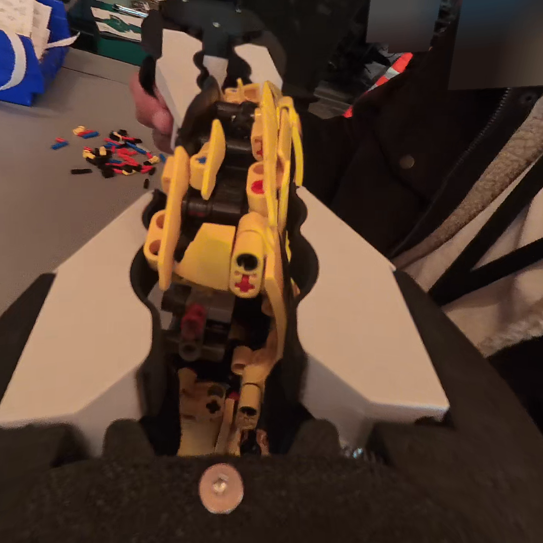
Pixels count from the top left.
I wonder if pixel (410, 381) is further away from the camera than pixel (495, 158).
No

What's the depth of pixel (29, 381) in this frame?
~66 mm

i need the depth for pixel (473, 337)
~347 mm

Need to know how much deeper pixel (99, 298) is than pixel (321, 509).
~29 mm

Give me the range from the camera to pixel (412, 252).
~410 mm

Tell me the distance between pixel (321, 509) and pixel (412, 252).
~386 mm

